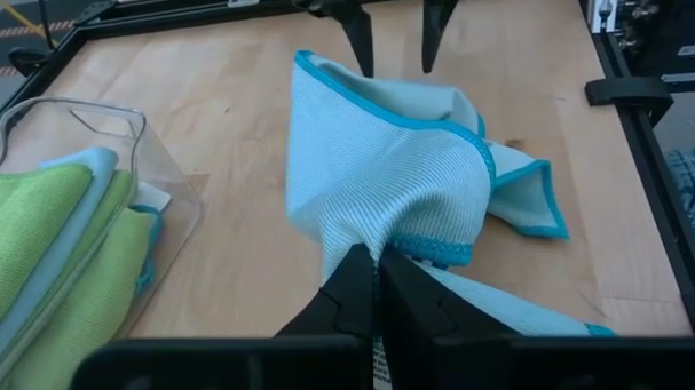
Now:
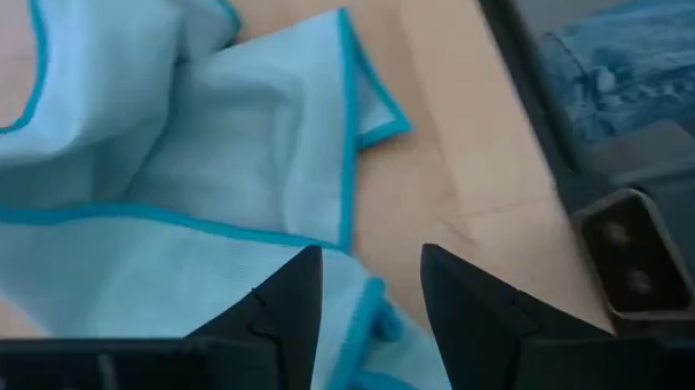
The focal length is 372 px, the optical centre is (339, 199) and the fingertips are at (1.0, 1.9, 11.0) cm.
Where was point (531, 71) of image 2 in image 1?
[670, 210]
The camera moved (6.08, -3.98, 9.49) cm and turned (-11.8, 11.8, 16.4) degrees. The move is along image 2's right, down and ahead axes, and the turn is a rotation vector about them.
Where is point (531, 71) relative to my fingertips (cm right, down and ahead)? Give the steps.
Same point in image 1: (670, 210)
Lens distortion: small, but there's too little parallax to triangulate reliably
Depth by eye ≈ 19.6 cm
Right of the camera = (x - centre x) * depth / focal length = (531 - 339) * 19.6 / 372 = 10.1 cm
Down from the camera = (y - centre y) * depth / focal length = (71 - 199) * 19.6 / 372 = -6.7 cm
Offset = (right, down, depth) - fingertips = (10.1, -6.7, 19.6) - (1.0, 1.9, 11.0) = (9.1, -8.6, 8.6) cm
Between the fingers? no
